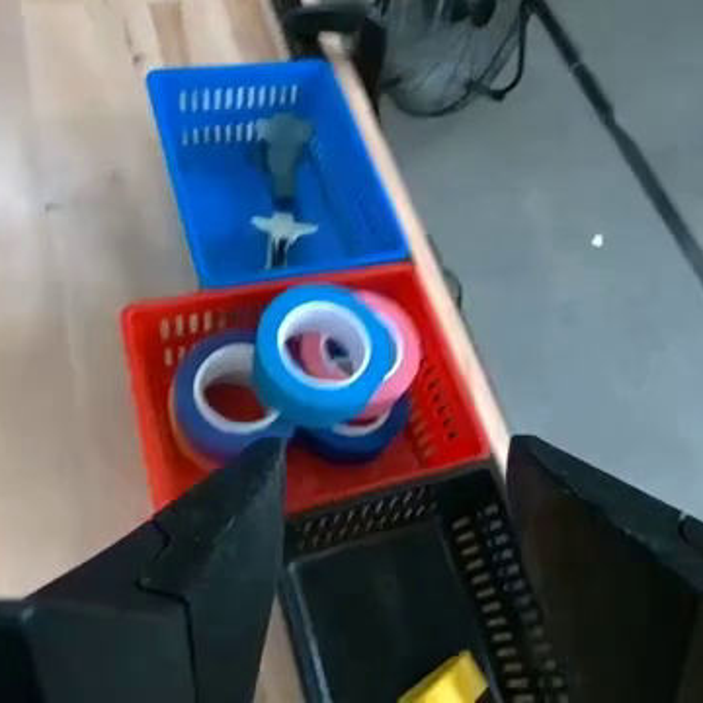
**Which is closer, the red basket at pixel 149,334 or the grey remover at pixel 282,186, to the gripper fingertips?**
The red basket.

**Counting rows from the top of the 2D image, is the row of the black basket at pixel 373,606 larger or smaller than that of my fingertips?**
Larger.

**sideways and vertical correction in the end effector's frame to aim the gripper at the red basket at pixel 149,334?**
10.5 centimetres left; 4.3 centimetres down.

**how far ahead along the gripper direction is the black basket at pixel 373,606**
Around 14.4 centimetres.

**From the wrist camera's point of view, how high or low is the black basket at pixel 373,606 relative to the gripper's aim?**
16.6 centimetres down.

